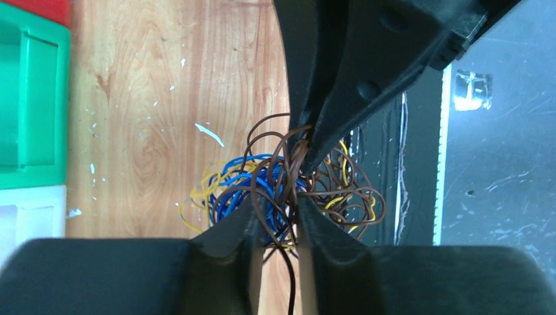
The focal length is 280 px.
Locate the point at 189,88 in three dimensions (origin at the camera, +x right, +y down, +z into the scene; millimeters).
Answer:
(-88, -67, 266)

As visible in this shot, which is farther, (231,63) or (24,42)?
(231,63)

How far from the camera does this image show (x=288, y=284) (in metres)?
0.301

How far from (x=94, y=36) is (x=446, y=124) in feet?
1.245

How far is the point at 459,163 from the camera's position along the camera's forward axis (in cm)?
34.7

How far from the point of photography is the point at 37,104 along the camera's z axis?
20.1 centimetres

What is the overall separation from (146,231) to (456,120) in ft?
1.202

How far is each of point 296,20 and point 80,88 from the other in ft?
0.784

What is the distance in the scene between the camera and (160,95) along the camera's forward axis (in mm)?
260

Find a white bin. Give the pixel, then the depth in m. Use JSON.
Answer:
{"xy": [33, 213], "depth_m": 0.203}

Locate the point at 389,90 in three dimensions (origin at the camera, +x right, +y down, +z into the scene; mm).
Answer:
(33, -22, 88)

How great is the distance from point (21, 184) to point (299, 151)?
0.198 metres

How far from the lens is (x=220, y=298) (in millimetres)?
50

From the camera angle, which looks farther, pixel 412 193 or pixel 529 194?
pixel 529 194

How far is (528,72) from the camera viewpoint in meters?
0.368

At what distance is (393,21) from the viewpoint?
0.064 meters

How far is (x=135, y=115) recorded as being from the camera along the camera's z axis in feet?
0.838

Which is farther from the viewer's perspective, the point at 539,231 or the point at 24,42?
the point at 539,231
